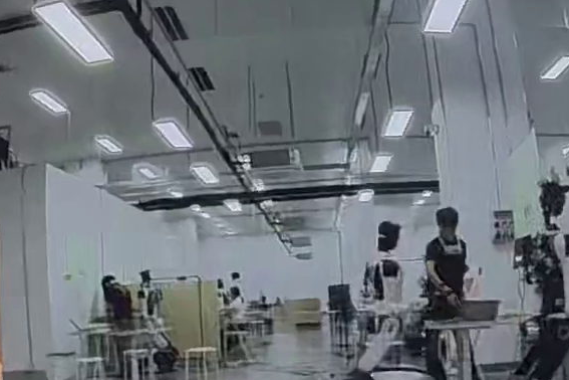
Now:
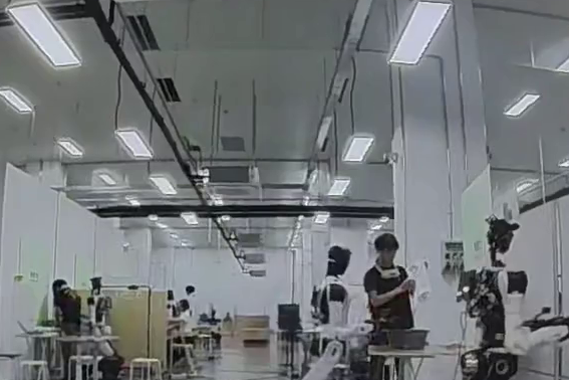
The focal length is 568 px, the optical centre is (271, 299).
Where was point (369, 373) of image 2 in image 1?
[425, 348]
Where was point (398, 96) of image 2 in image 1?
[434, 67]
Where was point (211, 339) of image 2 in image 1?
[263, 324]
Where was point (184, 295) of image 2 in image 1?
[232, 282]
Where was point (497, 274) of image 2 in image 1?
[553, 238]
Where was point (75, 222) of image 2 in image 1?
[119, 218]
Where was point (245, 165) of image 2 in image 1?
[284, 148]
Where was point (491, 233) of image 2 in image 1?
[543, 197]
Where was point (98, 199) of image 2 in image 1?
[141, 193]
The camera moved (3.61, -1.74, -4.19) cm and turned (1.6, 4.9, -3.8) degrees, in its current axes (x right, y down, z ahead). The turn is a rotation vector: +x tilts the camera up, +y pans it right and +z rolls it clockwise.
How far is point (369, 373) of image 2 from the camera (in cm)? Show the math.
Same point in image 1: (425, 348)
Lens distortion: small
Without the rotation = (425, 348) rotated by (-1.6, -4.9, 3.8) degrees = (370, 371)
Parallax in y = 371 − 373 = -2 px, too small to triangulate
Estimated depth ≈ 473.6 cm
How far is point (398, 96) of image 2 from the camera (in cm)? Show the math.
Same point in image 1: (434, 67)
Lens distortion: too large to triangulate
Estimated depth ≈ 656.8 cm
